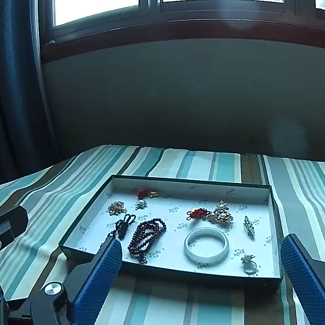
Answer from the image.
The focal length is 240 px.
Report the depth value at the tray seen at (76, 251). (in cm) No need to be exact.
I'd estimate 32 cm.
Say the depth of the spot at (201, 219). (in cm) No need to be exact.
The depth is 40 cm.
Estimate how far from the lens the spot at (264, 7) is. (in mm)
705 mm or so.
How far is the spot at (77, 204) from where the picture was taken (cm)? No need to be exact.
48 cm, roughly.
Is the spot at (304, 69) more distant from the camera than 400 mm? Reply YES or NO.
YES
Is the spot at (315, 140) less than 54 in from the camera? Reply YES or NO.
YES
